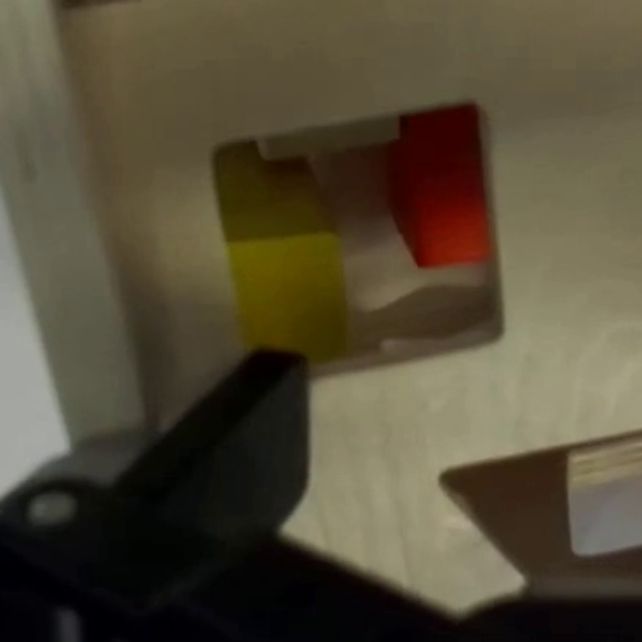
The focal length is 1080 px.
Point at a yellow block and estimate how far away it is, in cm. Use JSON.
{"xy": [278, 226], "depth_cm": 14.9}
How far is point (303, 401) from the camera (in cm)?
14.4
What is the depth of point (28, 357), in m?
0.278
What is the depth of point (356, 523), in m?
0.160
